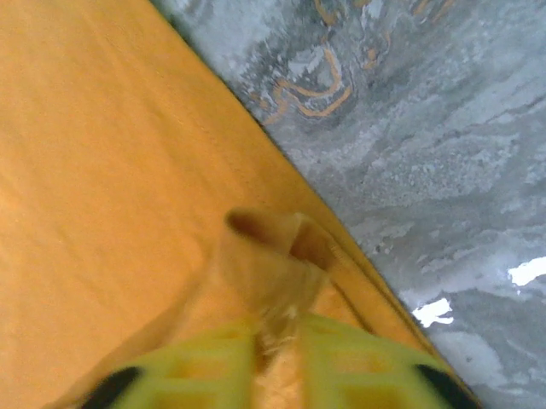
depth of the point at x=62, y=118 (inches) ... 5.5
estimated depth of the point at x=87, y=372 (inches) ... 7.1
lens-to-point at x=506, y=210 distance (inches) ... 3.6
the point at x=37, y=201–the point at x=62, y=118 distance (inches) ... 1.9
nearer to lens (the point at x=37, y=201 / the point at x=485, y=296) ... point at x=485, y=296
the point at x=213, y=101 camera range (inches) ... 4.4
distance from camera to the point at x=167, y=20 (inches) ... 4.4
